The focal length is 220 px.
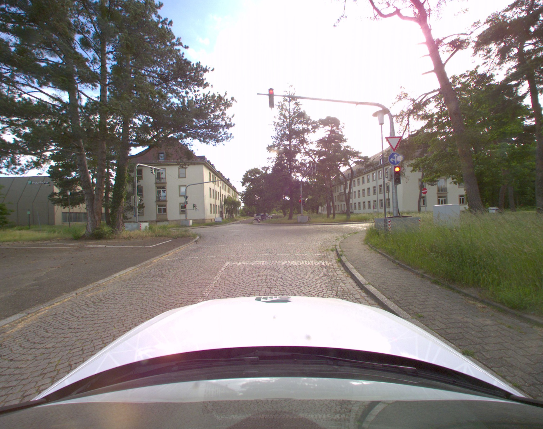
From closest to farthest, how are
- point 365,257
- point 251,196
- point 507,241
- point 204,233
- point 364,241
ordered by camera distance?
point 507,241 → point 365,257 → point 364,241 → point 204,233 → point 251,196

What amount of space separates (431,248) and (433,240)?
44 cm

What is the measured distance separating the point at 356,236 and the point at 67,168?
41.3 meters

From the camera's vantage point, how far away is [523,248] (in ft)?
11.9

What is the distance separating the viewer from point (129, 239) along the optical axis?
14441 mm

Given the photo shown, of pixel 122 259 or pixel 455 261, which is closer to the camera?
pixel 455 261

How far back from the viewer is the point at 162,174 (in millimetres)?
46042

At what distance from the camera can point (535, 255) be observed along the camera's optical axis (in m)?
3.46

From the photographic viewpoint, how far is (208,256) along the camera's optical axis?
850cm

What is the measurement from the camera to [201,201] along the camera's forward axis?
4280 cm

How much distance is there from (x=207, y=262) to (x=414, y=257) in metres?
5.94

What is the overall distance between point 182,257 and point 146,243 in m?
5.64

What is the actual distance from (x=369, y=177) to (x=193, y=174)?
4438 cm

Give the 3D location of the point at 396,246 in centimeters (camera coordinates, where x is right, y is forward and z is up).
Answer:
(379, 668, -96)

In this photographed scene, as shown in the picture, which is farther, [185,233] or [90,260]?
[185,233]

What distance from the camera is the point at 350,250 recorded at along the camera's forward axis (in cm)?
835

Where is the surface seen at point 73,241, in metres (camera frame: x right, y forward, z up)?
(-12.76, 14.05, -1.70)

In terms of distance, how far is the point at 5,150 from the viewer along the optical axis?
8.94 metres

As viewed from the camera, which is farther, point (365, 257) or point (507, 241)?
point (365, 257)

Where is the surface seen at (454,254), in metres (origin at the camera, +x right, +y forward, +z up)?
(3.57, 4.31, -0.77)

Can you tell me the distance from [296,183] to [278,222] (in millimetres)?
7063

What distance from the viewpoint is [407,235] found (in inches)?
286

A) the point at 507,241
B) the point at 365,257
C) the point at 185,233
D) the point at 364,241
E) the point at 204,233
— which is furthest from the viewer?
the point at 204,233
